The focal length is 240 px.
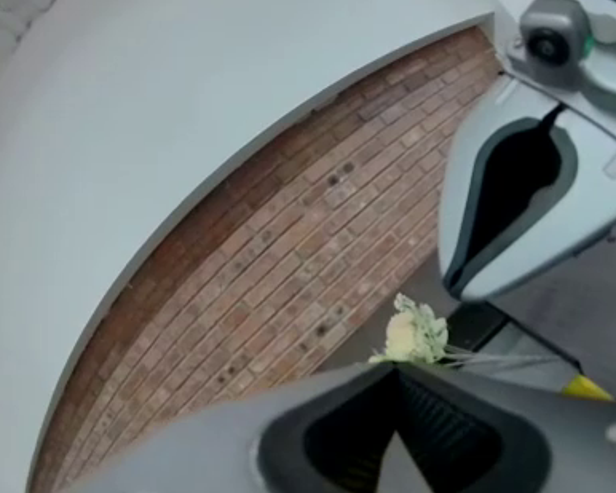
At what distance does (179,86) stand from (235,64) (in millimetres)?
180

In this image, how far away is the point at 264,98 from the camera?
66.6cm

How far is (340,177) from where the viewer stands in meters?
0.823

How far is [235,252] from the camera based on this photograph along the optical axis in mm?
839

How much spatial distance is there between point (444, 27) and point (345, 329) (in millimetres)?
1261

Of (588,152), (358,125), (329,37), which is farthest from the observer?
(358,125)

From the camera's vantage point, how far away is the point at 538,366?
8.02 inches

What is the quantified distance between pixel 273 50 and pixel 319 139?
1.081ft

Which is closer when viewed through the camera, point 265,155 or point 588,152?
point 588,152

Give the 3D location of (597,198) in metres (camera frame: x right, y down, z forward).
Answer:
(0.102, -0.018, 0.046)

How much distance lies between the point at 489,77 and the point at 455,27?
0.991 ft

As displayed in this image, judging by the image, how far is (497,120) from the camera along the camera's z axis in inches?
3.23

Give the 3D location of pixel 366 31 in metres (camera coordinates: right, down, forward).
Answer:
(0.150, -0.742, 0.644)

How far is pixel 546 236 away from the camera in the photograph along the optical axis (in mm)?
64

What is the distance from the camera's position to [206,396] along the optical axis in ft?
2.856

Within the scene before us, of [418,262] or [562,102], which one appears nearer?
[562,102]

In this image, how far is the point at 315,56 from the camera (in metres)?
0.653

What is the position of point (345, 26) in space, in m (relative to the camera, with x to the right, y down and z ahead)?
(0.077, -0.742, 0.639)

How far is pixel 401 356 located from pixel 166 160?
778 mm

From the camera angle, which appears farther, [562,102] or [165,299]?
[165,299]

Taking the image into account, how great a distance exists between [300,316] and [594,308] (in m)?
0.814

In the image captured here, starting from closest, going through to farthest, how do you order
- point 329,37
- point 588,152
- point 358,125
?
1. point 588,152
2. point 329,37
3. point 358,125

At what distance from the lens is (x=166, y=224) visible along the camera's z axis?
72.4 centimetres
